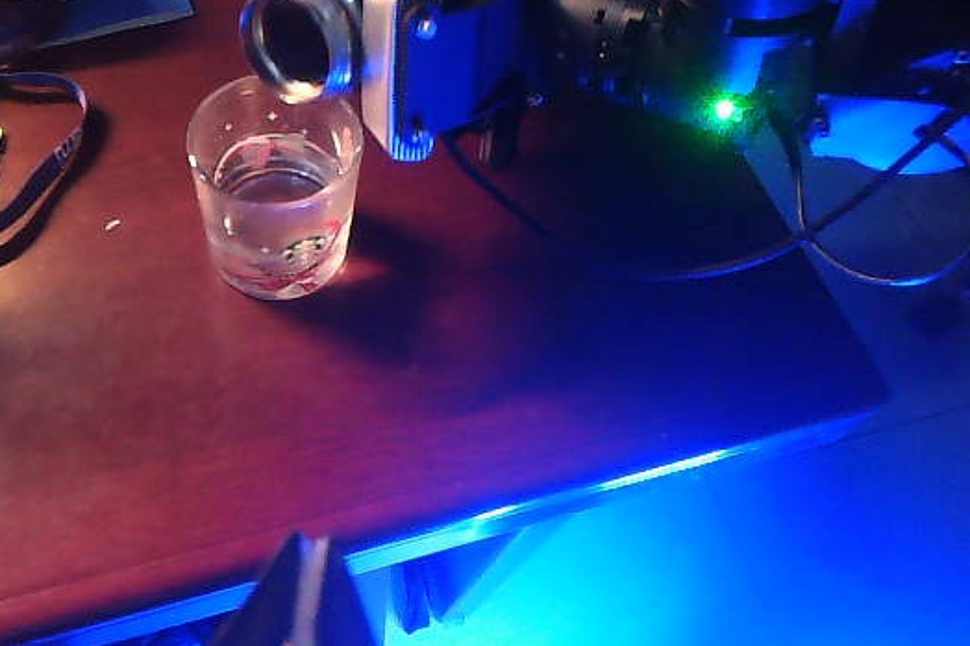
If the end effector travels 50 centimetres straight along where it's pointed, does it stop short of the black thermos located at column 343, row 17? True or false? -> False.
